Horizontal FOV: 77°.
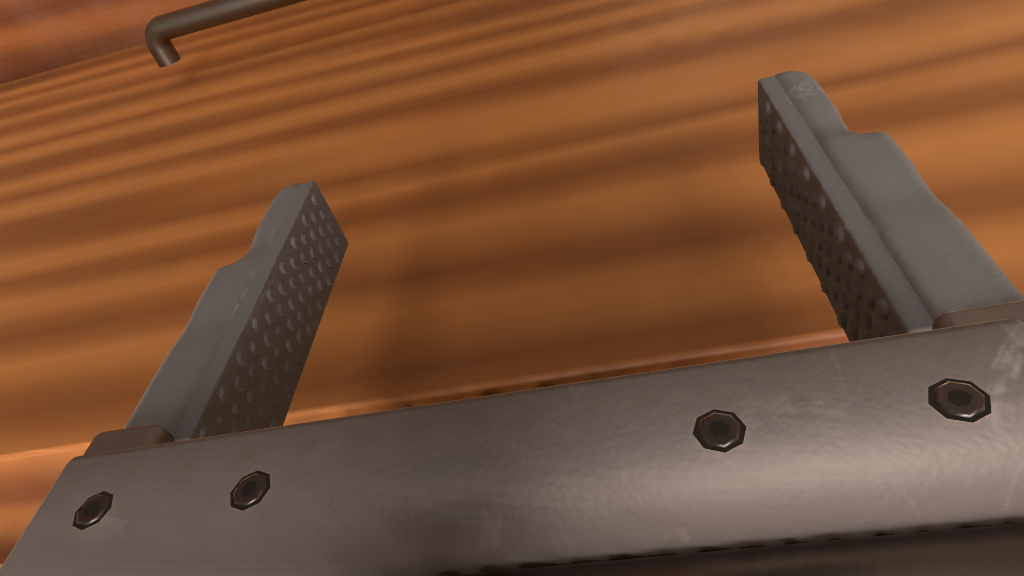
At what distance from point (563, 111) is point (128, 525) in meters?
0.234

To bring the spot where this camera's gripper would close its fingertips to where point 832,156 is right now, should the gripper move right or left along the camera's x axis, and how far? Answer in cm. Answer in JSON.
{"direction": "right", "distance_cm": 4.9}

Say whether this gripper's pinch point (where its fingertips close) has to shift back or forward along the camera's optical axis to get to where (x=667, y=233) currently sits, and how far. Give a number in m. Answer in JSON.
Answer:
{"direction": "forward", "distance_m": 0.043}

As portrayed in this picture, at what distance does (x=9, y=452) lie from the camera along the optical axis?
19.9 cm

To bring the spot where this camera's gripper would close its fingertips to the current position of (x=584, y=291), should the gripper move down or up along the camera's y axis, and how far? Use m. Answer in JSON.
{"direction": "down", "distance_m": 0.029}

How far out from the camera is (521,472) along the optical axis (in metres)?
0.064

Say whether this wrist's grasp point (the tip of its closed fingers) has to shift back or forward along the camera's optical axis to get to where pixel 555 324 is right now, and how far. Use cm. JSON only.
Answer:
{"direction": "forward", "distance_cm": 2.7}

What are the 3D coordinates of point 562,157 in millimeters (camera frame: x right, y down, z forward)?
(19, -49, 245)

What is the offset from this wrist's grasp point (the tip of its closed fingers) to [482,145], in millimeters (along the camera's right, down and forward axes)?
(-17, -31, 118)

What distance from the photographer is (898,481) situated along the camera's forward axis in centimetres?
5.4

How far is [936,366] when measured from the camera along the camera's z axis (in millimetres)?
61

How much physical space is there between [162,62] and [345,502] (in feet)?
1.563

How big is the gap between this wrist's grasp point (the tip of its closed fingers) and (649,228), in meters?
0.061

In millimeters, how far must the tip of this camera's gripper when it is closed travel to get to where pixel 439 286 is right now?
66

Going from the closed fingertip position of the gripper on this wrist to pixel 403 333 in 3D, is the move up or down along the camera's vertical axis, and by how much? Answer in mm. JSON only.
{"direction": "down", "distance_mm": 41}

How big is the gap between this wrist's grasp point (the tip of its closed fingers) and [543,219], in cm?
6.6

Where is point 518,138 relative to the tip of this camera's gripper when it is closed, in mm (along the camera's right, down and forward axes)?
(-2, -34, 114)

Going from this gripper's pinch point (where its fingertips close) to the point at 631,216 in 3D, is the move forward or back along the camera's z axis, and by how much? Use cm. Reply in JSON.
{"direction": "forward", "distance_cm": 5.4}

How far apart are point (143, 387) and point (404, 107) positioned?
0.590 ft

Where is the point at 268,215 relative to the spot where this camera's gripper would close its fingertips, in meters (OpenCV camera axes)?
(-0.060, 0.011, -0.005)
